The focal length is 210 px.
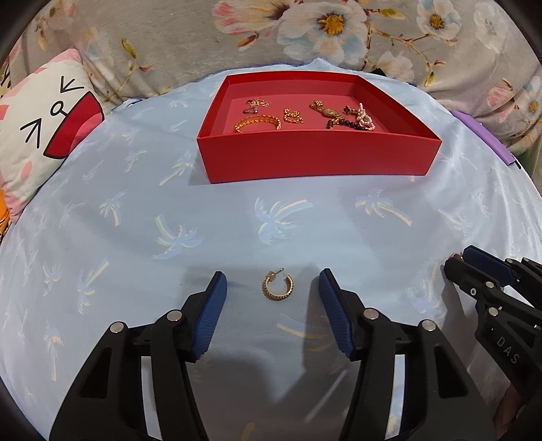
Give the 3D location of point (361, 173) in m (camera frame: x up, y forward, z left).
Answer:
(0.045, 0.186, -0.088)

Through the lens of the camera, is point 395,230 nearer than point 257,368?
No

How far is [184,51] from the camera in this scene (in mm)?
332

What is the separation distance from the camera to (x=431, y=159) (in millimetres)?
171

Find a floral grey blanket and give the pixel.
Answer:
(322, 30)

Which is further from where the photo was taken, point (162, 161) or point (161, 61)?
point (161, 61)

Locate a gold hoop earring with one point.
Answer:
(278,288)

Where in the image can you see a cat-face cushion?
[44, 125]

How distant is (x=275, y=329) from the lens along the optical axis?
0.106 metres

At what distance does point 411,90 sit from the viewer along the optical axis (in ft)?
1.086

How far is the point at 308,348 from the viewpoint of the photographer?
0.097 metres

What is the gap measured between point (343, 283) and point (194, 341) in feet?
0.308

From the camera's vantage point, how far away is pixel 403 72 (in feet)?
1.247

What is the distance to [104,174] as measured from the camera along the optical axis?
0.215 m

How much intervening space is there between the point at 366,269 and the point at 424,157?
0.479ft

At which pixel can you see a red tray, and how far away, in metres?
(314,159), 0.171 metres

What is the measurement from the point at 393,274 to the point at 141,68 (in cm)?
61.5

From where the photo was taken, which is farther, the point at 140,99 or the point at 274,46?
the point at 140,99

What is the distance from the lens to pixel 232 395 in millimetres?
81

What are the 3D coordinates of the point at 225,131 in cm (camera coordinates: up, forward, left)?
(11.4, 24.7, 5.8)

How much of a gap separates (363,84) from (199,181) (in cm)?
31.9
